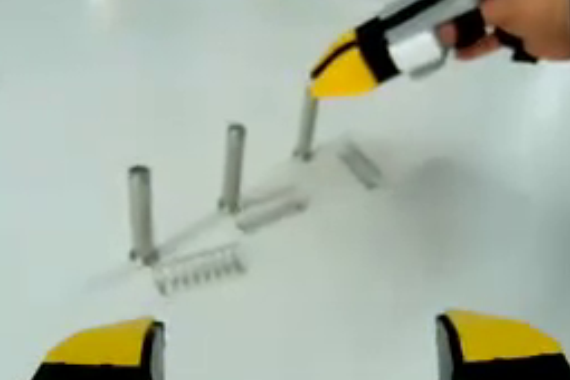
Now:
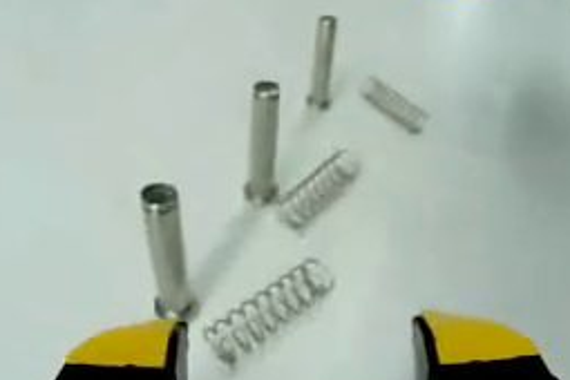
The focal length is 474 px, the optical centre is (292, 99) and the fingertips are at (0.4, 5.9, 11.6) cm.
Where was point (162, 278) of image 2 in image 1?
[134, 229]
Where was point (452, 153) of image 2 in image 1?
[403, 206]
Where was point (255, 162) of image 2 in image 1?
[227, 183]
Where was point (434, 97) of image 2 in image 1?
[397, 164]
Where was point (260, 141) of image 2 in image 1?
[231, 169]
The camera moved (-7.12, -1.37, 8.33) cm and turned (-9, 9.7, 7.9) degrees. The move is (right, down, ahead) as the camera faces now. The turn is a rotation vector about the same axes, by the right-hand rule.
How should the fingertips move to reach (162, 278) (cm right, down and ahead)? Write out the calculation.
Match in image 1: (134, 229)
Lens distortion: noticeable, but triangulation still works here
Corrected for the turn = (134, 229) rotated by (9, -9.7, -7.9) degrees = (62, 185)
Disparity in x = 62 - 162 = -100 px
Pixels from centre = 62 - 292 = -230 px
Depth = (focal length × move right - pixels from centre × move ahead) / disparity = (474 × (-7.12) - (-230) × 8.33) / (-100) = (-3374.88 - (-1915.9)) / (-100) = -1458.98 / (-100) = 14.6 cm
Right of the camera ≈ -4.3 cm
Down from the camera ≈ 5.9 cm
Offset = (right, down, depth) - fingertips = (-4.3, 5.9, 14.6) - (0.4, 5.9, 11.6) = (-4.7, 0.0, 3.0) cm
Would closing now pinch that exact spot? no
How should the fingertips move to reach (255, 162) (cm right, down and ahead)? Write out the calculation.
Match in image 1: (227, 183)
Lens distortion: small
Corrected for the turn = (227, 183) rotated by (9, -9.7, -7.9) degrees = (152, 123)
Disparity in x = 152 - 255 = -103 px
Pixels from centre = 152 - 292 = -140 px
Depth = (focal length × move right - pixels from centre × move ahead) / disparity = (474 × (-7.12) - (-140) × 8.33) / (-103) = (-3374.88 - (-1166.2)) / (-103) = -2208.68 / (-103) = 21.4 cm
Right of the camera = (x - centre x) × depth / focal length = (255 - 292) × 21.4 / 474 = -1.7 cm
Down from the camera = (y - centre y) × depth / focal length = (162 - 99) × 21.4 / 474 = 2.8 cm
Offset = (right, down, depth) - fingertips = (-1.7, 2.8, 21.4) - (0.4, 5.9, 11.6) = (-2.1, -3.1, 9.8) cm
Would closing now pinch that exact spot? no
